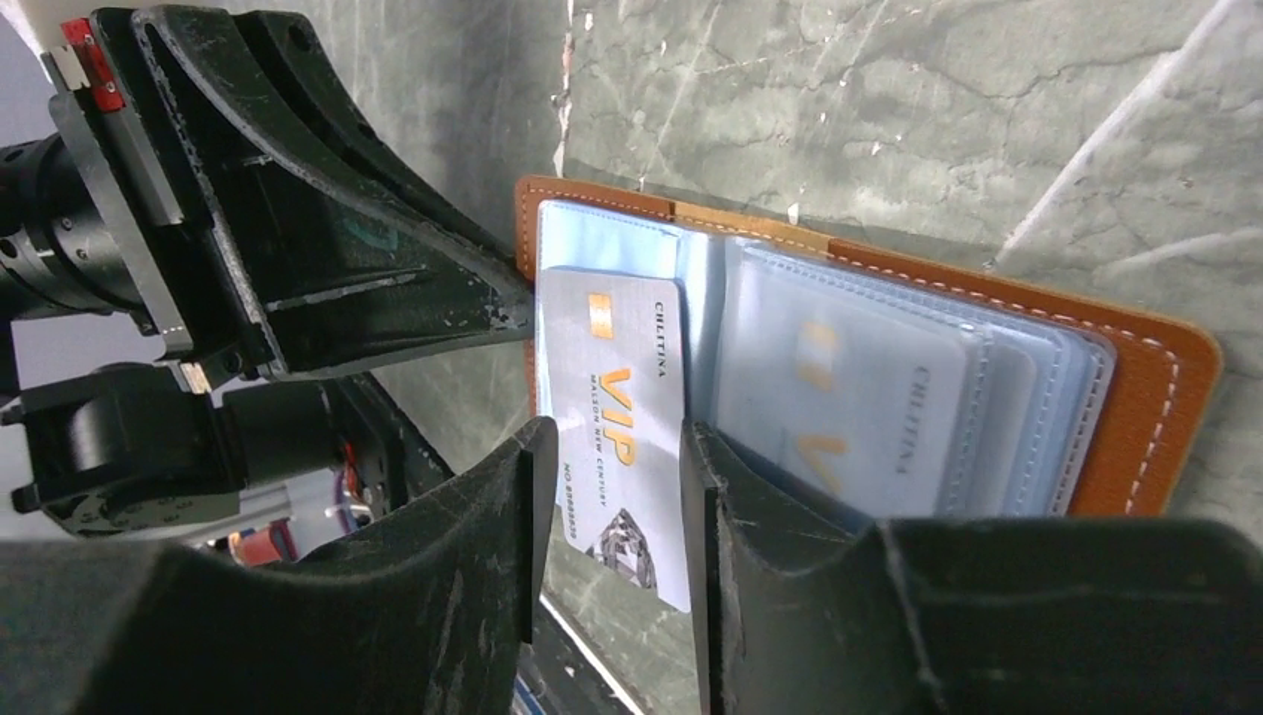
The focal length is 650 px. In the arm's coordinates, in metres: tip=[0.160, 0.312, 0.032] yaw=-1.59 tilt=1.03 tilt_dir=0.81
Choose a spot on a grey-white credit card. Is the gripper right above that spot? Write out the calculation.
Grey-white credit card: pixel (611, 328)
Where the gripper would land: (647, 427)
Gap right in the image ~ -0.011 m
Gap up in the image ~ 0.022 m
Image right, in the arm's axes = (cos(yaw), sin(yaw)) = (cos(-1.59), sin(-1.59)) = (-0.019, -1.000)
Image up, in the arm's axes = (-sin(yaw), cos(yaw)) = (1.000, -0.019)
Move = gap right * image right + gap up * image up = -0.011 * (-0.019, -1.000) + 0.022 * (1.000, -0.019) = (0.022, 0.011) m
Goal = tip + move = (0.160, 0.312) + (0.022, 0.011) = (0.182, 0.323) m
Length of the move = sqrt(0.022**2 + 0.011**2) = 0.025 m
Lined up (within 0.02 m)? 0.025 >= 0.02, so no
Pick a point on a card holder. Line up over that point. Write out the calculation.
Card holder: pixel (1155, 398)
Where the gripper would land: (647, 427)
Gap right in the image ~ 0.092 m
Gap up in the image ~ 0.028 m
Image right, in the arm's axes = (cos(yaw), sin(yaw)) = (cos(-1.59), sin(-1.59)) = (-0.019, -1.000)
Image up, in the arm's axes = (-sin(yaw), cos(yaw)) = (1.000, -0.019)
Move = gap right * image right + gap up * image up = 0.092 * (-0.019, -1.000) + 0.028 * (1.000, -0.019) = (0.026, -0.093) m
Goal = tip + move = (0.160, 0.312) + (0.026, -0.093) = (0.186, 0.219) m
Length of the move = sqrt(0.026**2 + (-0.093)**2) = 0.097 m
Lined up before the move (within 0.02 m)? 0.097 >= 0.02, so no
